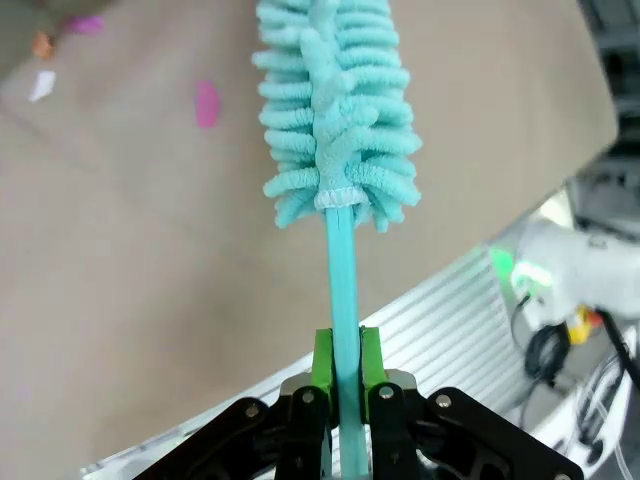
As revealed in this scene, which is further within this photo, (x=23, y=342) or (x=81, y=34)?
(x=23, y=342)

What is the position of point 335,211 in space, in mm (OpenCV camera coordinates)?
(4, -12, 128)

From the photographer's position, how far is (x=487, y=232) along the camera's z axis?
41.7cm

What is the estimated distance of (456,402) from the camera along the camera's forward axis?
0.10m

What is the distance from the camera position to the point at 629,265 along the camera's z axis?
39.3 cm

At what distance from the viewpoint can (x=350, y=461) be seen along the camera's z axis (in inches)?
5.12

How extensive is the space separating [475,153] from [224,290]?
31.6 centimetres

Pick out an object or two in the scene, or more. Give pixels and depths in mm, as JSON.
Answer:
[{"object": "fluffy turquoise chenille duster", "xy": [336, 111], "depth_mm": 117}, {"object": "pink paper scrap", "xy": [206, 103], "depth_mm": 300}]

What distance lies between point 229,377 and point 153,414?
0.328 feet

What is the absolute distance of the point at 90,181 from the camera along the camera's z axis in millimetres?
281

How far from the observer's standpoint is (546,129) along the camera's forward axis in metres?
0.42

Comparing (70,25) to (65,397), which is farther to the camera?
(65,397)

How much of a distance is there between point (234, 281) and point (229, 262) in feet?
0.06

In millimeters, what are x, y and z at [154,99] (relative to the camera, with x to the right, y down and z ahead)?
(-152, -132, 285)

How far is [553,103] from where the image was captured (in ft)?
1.38

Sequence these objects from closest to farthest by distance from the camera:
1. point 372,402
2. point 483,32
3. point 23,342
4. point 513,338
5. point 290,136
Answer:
1. point 372,402
2. point 290,136
3. point 23,342
4. point 483,32
5. point 513,338

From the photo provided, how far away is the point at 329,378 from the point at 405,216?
282 mm

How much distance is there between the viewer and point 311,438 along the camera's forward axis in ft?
0.29
